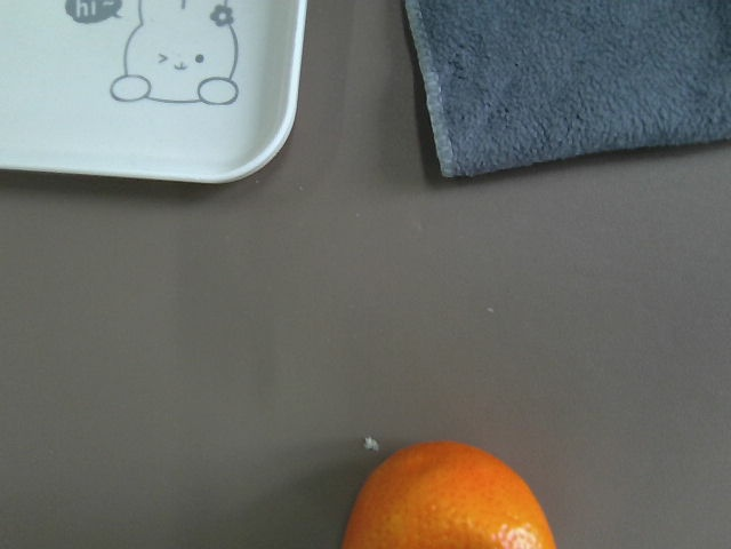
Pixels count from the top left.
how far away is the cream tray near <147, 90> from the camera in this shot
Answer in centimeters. Around 23.8 cm
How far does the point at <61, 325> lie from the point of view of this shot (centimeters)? Around 23.9 cm
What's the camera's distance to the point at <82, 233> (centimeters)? Around 24.0 cm
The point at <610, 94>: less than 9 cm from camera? No
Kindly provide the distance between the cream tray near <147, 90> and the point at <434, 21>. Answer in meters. Around 0.130 m
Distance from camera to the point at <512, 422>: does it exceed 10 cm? Yes
